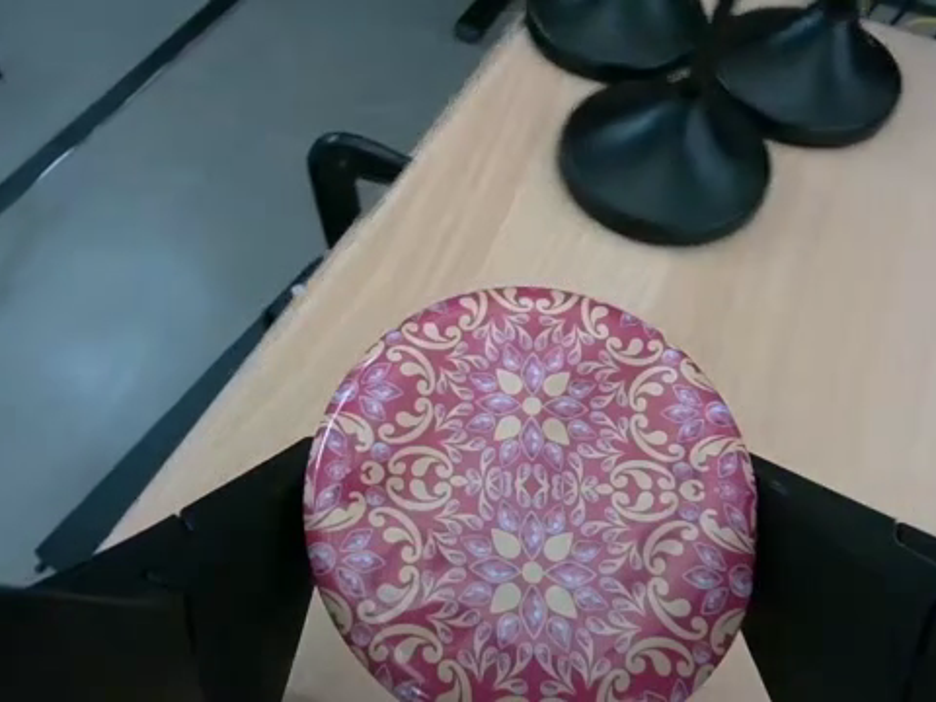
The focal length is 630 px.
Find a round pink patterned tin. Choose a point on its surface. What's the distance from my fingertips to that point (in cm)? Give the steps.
Where the fingertips would meet: at (512, 468), depth ~ 11.0 cm
Round pink patterned tin: at (531, 490), depth ~ 8.3 cm
Ahead = object depth - fingertip depth = 8.3 - 11.0 = -2.7 cm
Right of the fingertips ~ 0.0 cm
Down from the fingertips ~ -0.2 cm
Straight-line distance = sqrt(ahead**2 + right**2 + down**2) = sqrt((-2.7)**2 + 0.0**2 + (-0.2)**2) = 2.7 cm
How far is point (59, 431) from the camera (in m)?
1.25
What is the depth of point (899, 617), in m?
0.06
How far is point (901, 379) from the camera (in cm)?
16.7
